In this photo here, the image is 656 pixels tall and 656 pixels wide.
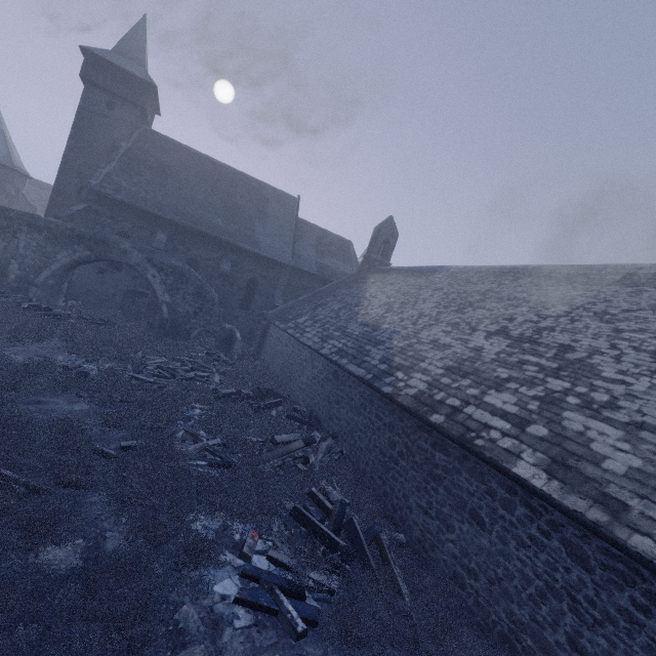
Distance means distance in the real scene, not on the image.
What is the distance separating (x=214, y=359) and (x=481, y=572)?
14552mm

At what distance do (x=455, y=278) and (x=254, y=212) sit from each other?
54.6ft

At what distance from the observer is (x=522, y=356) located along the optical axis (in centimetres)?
846

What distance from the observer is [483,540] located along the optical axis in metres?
5.91

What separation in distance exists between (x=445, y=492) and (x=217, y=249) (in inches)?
838

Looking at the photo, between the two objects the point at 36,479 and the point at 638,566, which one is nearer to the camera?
the point at 638,566

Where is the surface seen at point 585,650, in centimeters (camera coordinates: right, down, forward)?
(341, 427, 434)

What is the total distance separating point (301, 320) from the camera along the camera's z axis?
19.4m

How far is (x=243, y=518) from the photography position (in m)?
6.47

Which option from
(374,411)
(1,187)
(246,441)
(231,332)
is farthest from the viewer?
(1,187)

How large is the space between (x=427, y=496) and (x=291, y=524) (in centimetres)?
301

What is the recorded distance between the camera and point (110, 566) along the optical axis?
436 cm

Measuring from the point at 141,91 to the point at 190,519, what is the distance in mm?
27117

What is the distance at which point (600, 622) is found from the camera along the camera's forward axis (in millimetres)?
4293

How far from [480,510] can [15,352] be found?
14.1 metres

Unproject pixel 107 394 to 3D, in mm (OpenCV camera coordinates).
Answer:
(-6150, 1841, 9133)

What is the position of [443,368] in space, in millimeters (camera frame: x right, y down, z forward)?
(3246, 1140, 9234)

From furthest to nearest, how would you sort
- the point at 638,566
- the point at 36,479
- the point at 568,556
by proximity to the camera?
the point at 36,479
the point at 568,556
the point at 638,566

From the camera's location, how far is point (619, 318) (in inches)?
338

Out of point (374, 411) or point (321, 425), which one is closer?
point (374, 411)

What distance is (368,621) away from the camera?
4867 mm

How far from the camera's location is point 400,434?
8523 mm

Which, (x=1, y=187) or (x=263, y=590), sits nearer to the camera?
(x=263, y=590)
